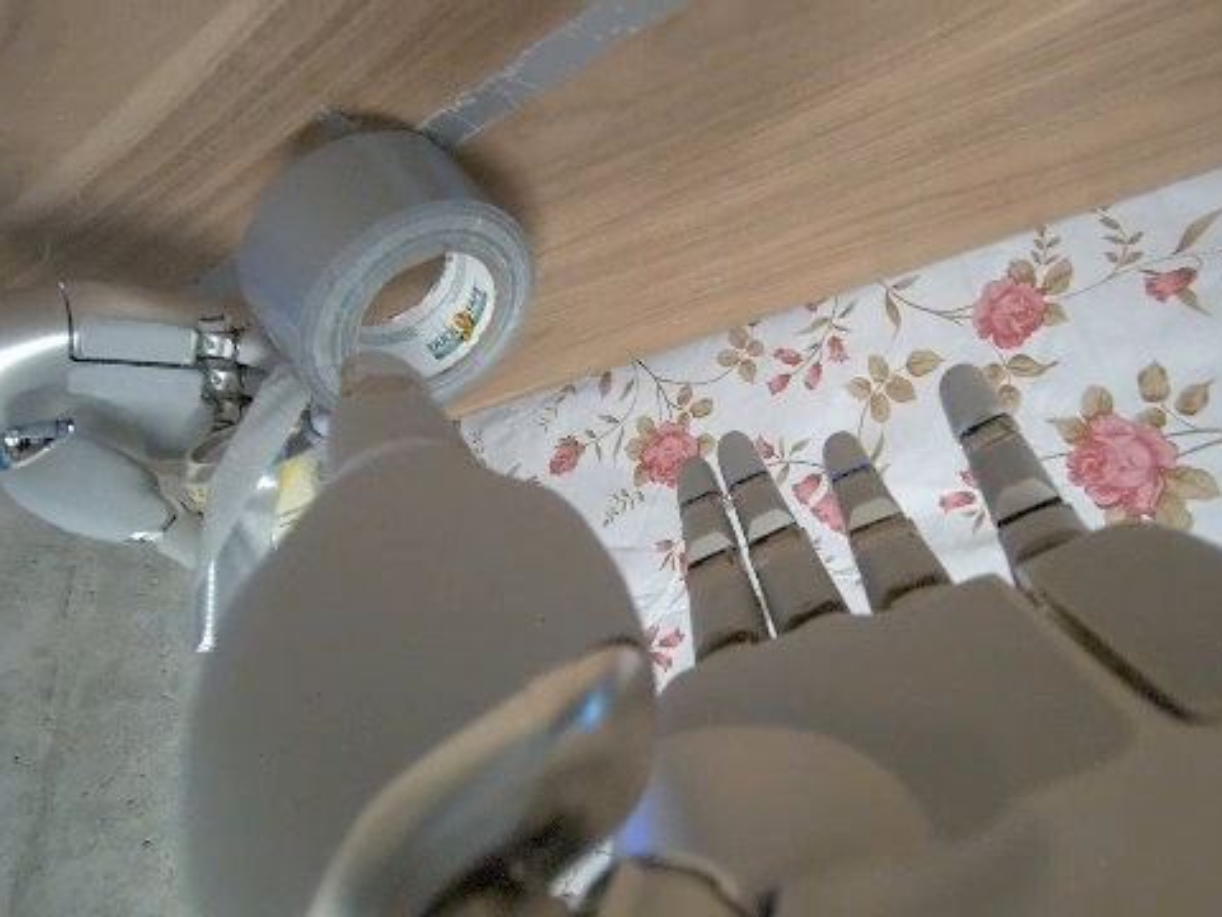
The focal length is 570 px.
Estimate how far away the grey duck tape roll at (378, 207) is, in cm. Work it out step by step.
Actual size ≈ 11.2 cm
Edge pixels: (295, 362), (471, 186)
Size in pixels = √((471 - 295)² + (362 - 186)²) = 249 px
Depth = focal length · actual size / size in pixels = 570 · 11.2 / 249 = 25.6 cm
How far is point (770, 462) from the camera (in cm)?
47.1
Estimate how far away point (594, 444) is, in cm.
56.3
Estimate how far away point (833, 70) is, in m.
0.273
